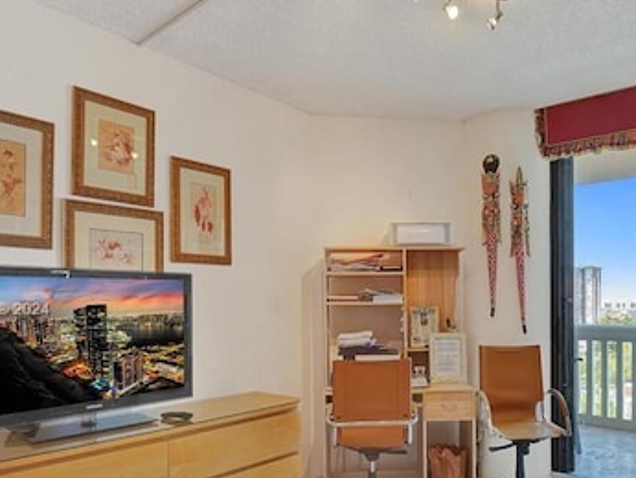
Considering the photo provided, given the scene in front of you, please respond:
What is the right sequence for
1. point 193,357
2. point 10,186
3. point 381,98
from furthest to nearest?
point 381,98, point 193,357, point 10,186

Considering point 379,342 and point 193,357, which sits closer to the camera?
point 193,357

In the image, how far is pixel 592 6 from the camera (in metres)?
2.28

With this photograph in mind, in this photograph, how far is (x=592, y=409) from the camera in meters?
3.83

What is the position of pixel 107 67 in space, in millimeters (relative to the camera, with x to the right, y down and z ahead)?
(-994, -810, 2826)

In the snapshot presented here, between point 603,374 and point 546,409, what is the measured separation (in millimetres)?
918

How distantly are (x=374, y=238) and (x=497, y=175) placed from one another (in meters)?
0.99

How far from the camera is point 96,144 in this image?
2726 millimetres

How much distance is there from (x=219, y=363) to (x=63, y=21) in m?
1.84

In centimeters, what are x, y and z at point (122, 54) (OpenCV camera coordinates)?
(-94, -89, 289)

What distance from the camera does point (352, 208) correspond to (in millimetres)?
3727

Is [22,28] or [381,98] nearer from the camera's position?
[22,28]

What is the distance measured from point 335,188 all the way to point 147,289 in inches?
64.4

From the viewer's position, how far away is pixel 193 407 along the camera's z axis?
2.71m

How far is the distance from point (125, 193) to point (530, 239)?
2.54 meters

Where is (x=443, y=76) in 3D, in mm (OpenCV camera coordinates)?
(775, -949, 3076)

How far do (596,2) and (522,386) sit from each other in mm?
2243

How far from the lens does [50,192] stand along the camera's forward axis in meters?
2.55

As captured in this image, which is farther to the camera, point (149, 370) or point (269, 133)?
point (269, 133)

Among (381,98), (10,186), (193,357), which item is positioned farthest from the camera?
(381,98)

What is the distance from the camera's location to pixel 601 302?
353 centimetres

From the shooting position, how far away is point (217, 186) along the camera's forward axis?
3198 mm

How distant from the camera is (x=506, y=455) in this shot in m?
3.20
